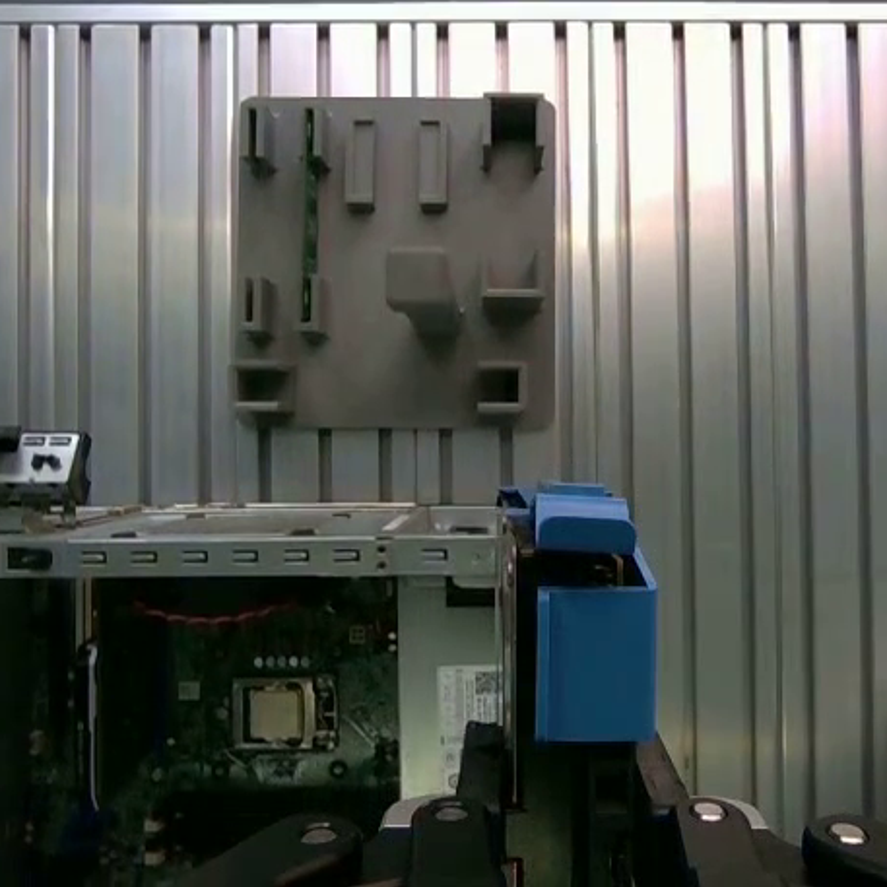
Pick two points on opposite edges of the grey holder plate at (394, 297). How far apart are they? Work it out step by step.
Actual size ~ 21.3 cm
Edge pixels: (394, 99), (394, 426)
Size in the image = 426 - 99 = 327 px
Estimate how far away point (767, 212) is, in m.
0.514
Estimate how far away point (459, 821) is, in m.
0.108
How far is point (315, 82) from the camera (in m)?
0.508
